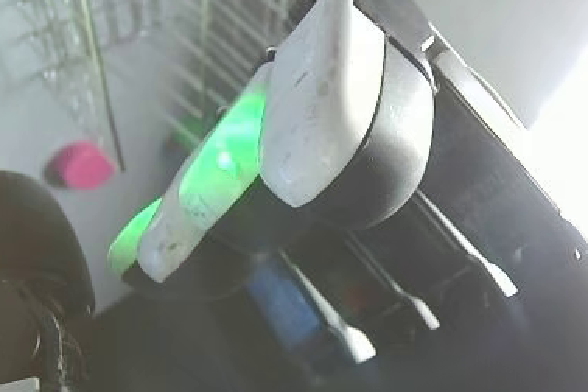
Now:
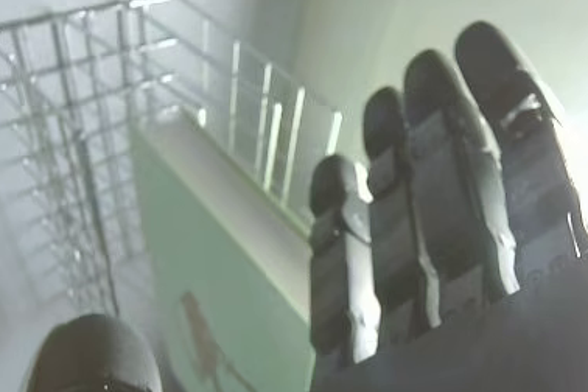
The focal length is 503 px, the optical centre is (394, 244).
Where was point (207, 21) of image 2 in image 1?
out of view
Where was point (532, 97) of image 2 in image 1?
moved
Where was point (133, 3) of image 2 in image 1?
out of view
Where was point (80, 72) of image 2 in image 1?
out of view
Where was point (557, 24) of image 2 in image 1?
out of view
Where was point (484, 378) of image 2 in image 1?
on the gripper
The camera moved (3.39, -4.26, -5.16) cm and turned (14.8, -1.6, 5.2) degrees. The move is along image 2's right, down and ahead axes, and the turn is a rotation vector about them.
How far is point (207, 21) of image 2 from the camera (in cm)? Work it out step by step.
Match in image 1: out of view, so can't triangulate
Estimated depth: about 35.5 cm
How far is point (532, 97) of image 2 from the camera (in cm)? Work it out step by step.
Match in image 1: it moved, so can't triangulate
Estimated depth: about 9.8 cm
